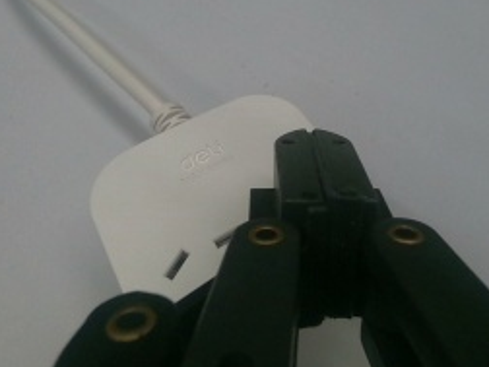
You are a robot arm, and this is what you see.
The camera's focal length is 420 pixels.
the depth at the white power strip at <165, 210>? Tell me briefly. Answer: Approximately 0.112 meters.
